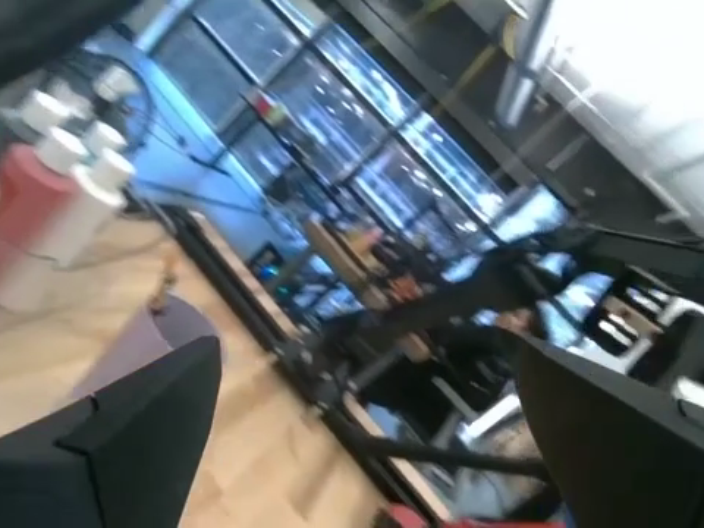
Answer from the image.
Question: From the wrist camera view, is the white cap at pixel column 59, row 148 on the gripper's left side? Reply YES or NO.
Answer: YES

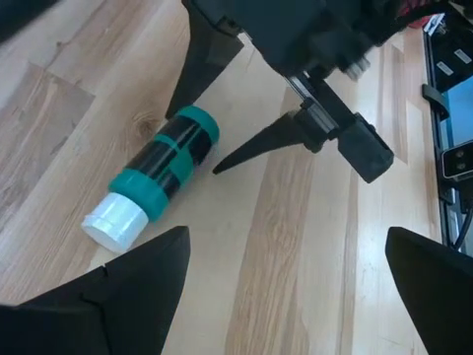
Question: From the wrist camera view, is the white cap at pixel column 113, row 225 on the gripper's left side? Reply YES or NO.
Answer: YES

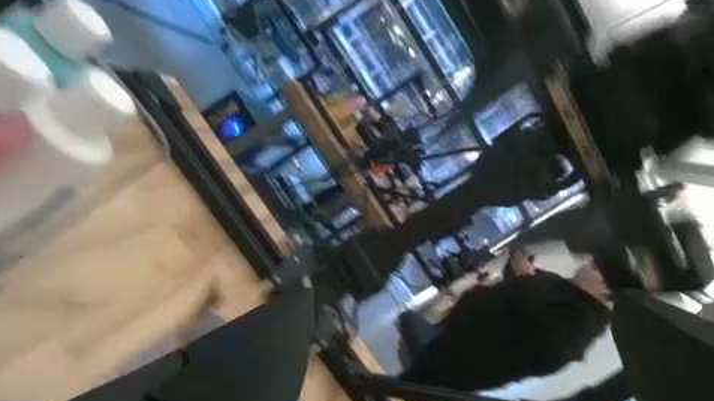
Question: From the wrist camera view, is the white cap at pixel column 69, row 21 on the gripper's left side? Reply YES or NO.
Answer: YES

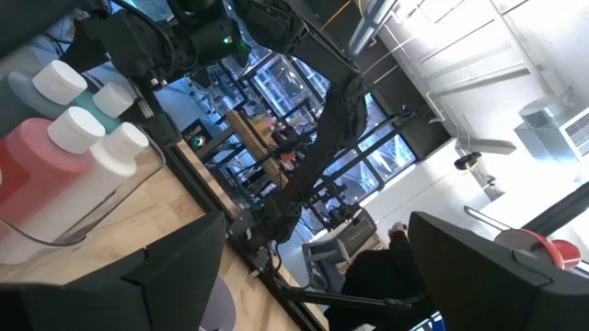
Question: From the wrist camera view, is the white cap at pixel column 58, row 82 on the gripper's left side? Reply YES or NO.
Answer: YES

